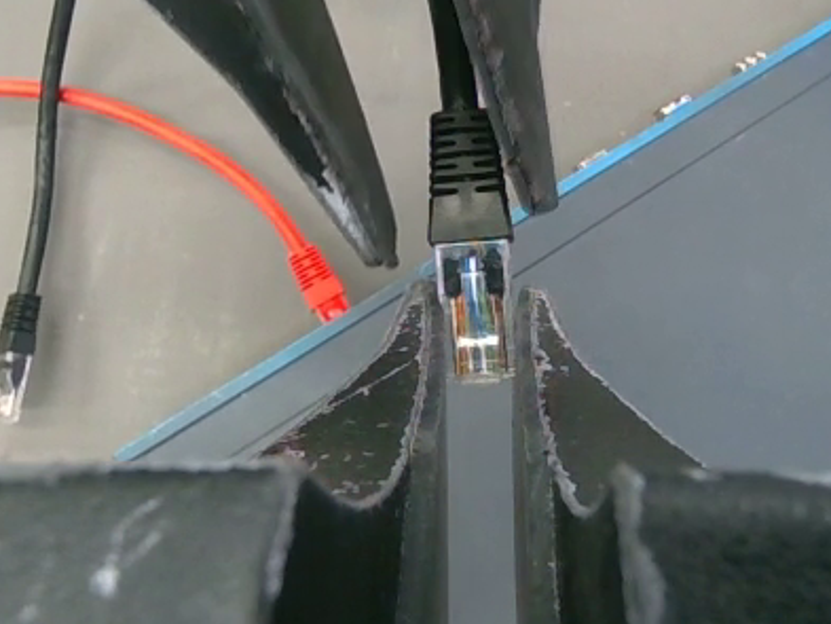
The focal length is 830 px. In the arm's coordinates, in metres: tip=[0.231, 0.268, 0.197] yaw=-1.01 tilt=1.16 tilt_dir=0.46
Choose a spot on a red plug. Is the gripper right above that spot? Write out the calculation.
Red plug: pixel (322, 286)
Going straight down, the gripper lands at: (387, 376)
Gap right in the image ≈ -0.028 m
Gap up in the image ≈ 0.029 m
Image right, in the arm's axes = (cos(yaw), sin(yaw)) = (cos(-1.01), sin(-1.01)) = (0.532, -0.847)
Image up, in the arm's axes = (-sin(yaw), cos(yaw)) = (0.847, 0.532)
Move = gap right × image right + gap up × image up = -0.028 × (0.532, -0.847) + 0.029 × (0.847, 0.532) = (0.010, 0.039) m
Target = tip + move = (0.231, 0.268) + (0.010, 0.039) = (0.241, 0.307) m
Distance to move = √(0.010² + 0.039²) = 0.040 m
Lined up (within 0.02 m)? 0.040 ≥ 0.02, so no
